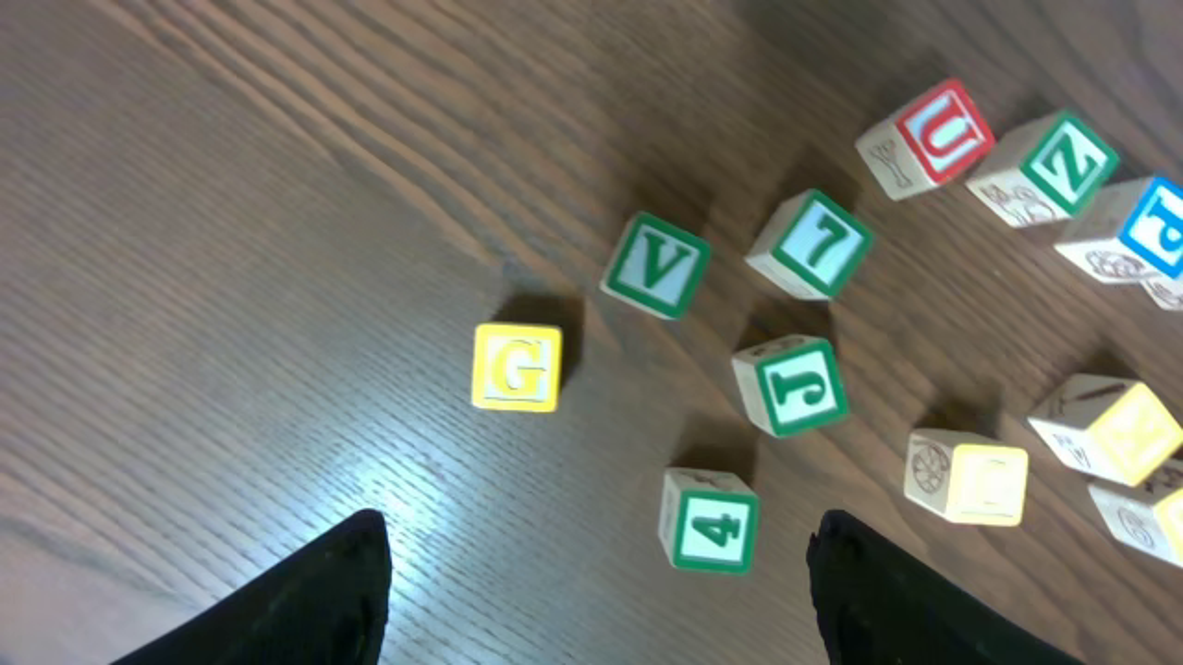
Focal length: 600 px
(1) Hit the green-lettered block located at [786, 370] from its right side, as seen in the image: would it move toward the picture's middle?
Solution: yes
(2) If you traced a finger across the picture starting from its left side, would it hit the green-lettered block located at [786, 370] after the yellow block located at [520, 350]?
Solution: yes
(3) When a scanner sweeps this picture from top to bottom, does it reach the green-lettered cube located at [708, 523] later than the yellow block located at [520, 350]?
Solution: yes
(4) Taking the top-left corner as the origin, which would have the maximum y pixel coordinate, the green-lettered cube located at [708, 523] or the yellow block located at [520, 350]?
Solution: the green-lettered cube
(5) If a bug swapped left and right in a detector, which object would it wrongly call the left one, the green-lettered cube located at [708, 523] or the yellow block located at [520, 350]?
Solution: the green-lettered cube
